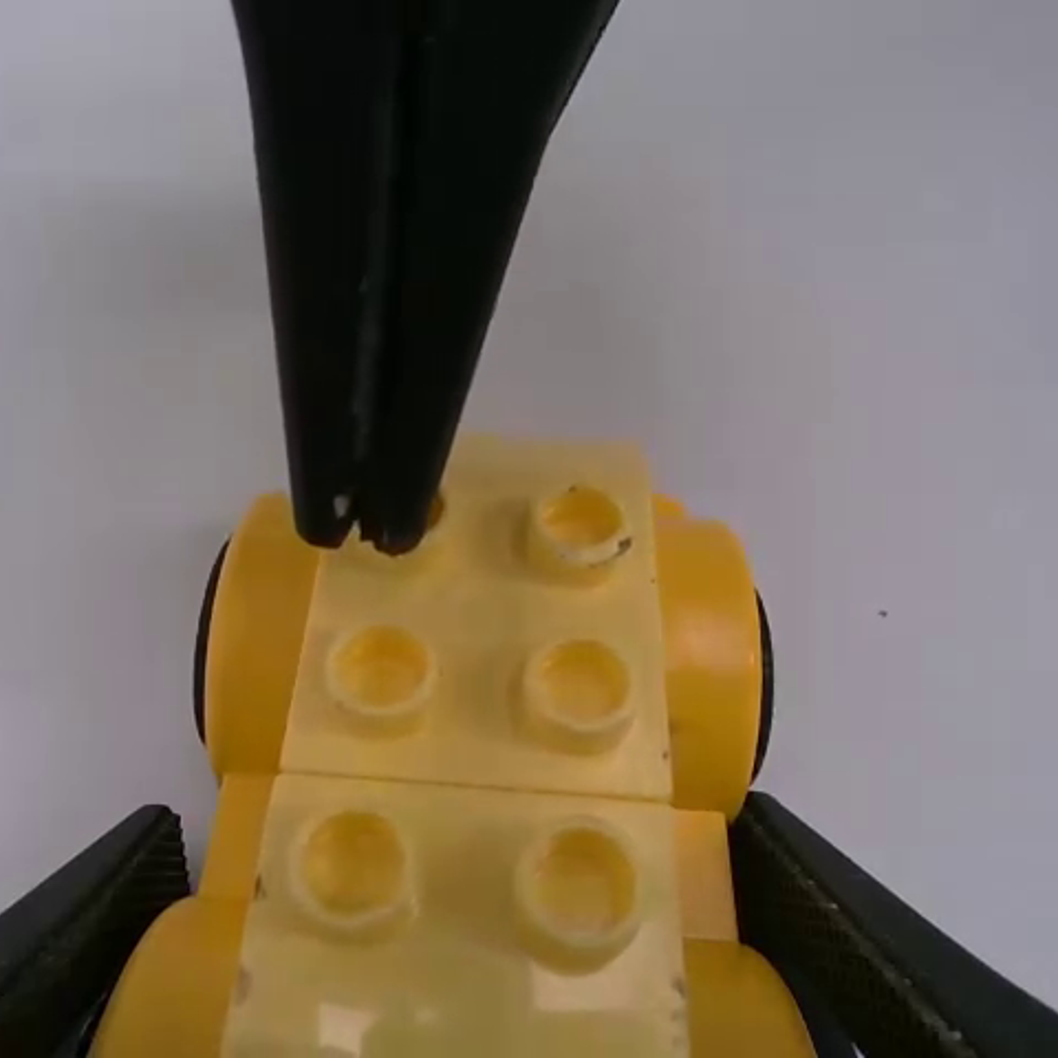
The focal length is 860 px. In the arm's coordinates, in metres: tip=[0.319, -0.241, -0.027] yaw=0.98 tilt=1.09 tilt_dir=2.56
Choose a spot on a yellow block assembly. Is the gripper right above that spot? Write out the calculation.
Yellow block assembly: pixel (477, 730)
Spot straight below the gripper: (450, 849)
Offset right in the image ≈ 0.003 m
Offset up in the image ≈ 0.001 m
Image right, in the arm's axes = (cos(yaw), sin(yaw)) = (cos(0.98), sin(0.98)) = (0.557, 0.830)
Image up, in the arm's axes = (-sin(yaw), cos(yaw)) = (-0.830, 0.557)
Move = offset right × image right + offset up × image up = 0.003 × (0.557, 0.830) + 0.001 × (-0.830, 0.557) = (0.001, 0.003) m
New position = tip + move = (0.319, -0.241) + (0.001, 0.003) = (0.320, -0.238) m
Distance to move = √(0.001² + 0.003²) = 0.003 m
Lined up (within 0.02 m)? 0.003 < 0.02, so yes
